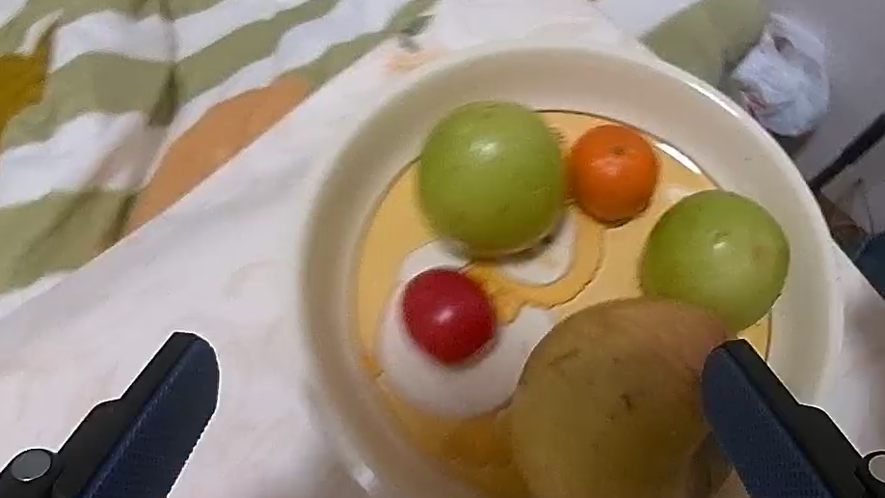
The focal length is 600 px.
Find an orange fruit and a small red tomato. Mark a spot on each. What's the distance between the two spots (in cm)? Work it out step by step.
Orange fruit: at (613, 163), depth ≈ 21.1 cm
Small red tomato: at (447, 316), depth ≈ 18.2 cm
Offset in the image plane ≈ 7.7 cm
Depth offset = 21.1 - 18.2 = 2.9 cm
Straight-line distance = √(offset in the image plane² + depth offset²) = √(7.7² + 2.9²) = 8.2 cm
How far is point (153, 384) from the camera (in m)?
0.085
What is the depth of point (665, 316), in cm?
14.0
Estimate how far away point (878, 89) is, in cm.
59.7
